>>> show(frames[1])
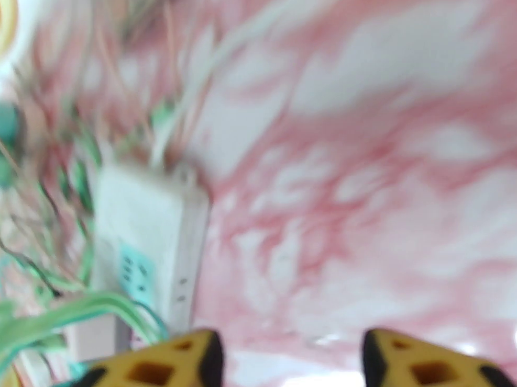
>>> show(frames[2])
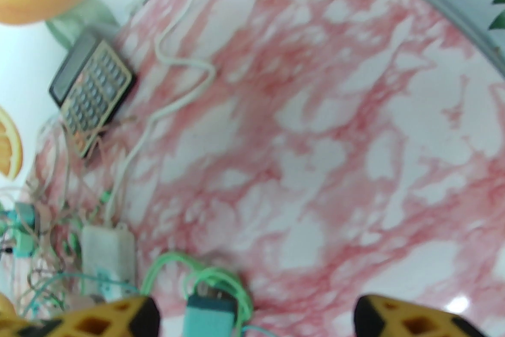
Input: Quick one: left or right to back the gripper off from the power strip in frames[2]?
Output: Right.
